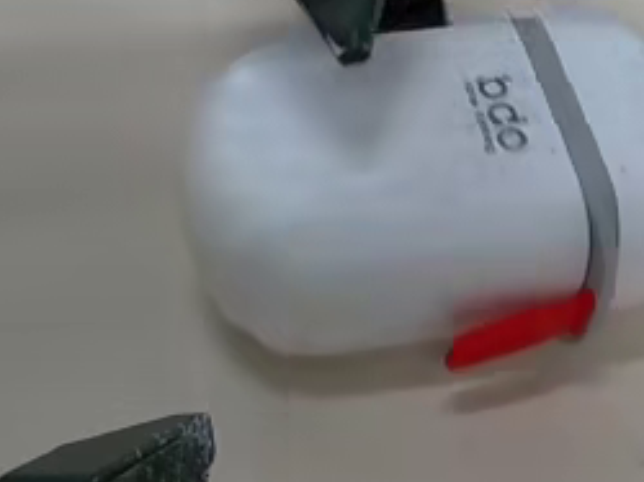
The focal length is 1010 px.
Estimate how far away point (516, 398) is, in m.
0.200
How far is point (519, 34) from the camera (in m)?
0.213
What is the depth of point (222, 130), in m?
0.187
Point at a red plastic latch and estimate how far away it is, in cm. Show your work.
Position in the image: (547, 320)
Edges: (446, 358), (592, 308)
Apparent size = sqrt((592 - 446)^2 + (358 - 308)^2) = 154 px
Real size ≈ 3.0 cm
Depth = focal length * real size / apparent size = 1010 * 3.0 / 154 = 19.7 cm
